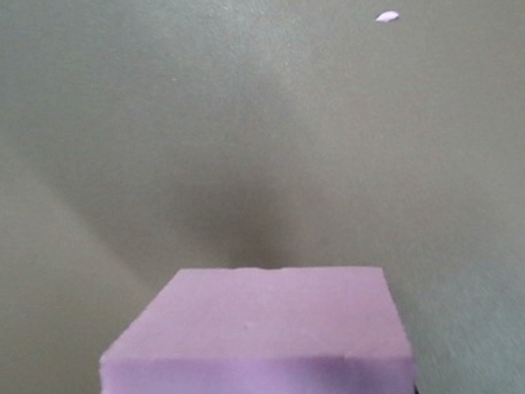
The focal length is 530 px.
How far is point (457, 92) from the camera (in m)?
0.224
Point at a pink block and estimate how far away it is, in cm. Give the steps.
Location: (258, 387)
Endpoints: (102, 388), (413, 388)
Size in pixels = 413 − 102 = 311 px
Actual size ≈ 6.6 cm
Depth = focal length × actual size ÷ size in pixels = 530 × 6.6 ÷ 311 = 11.2 cm
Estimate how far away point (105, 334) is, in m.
0.237
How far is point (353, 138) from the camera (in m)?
0.226
